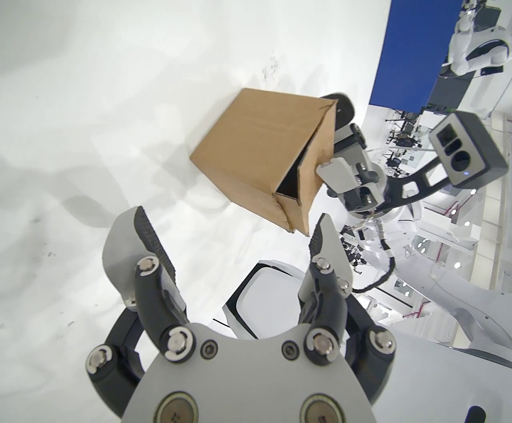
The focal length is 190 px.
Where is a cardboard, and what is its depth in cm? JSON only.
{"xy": [262, 153], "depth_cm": 12.5}
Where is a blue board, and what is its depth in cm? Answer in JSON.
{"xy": [420, 28], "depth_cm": 55.5}
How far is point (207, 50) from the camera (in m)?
0.124
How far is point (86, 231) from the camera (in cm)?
11.6
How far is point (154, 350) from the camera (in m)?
0.226
